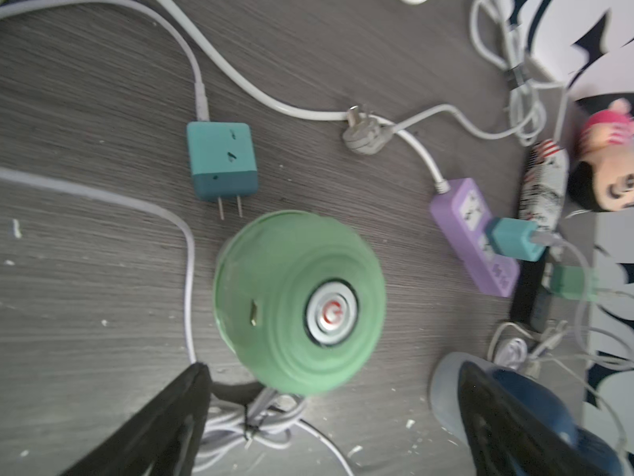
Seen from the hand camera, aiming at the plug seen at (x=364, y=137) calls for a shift up.
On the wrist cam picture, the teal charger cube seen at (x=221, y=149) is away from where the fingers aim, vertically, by 5.3 cm up.
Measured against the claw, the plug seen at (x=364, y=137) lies right.
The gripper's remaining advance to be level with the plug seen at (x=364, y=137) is 17.9 cm.
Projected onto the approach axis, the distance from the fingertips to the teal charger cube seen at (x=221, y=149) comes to 11.6 cm.
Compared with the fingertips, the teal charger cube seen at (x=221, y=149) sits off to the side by 7.0 cm left.
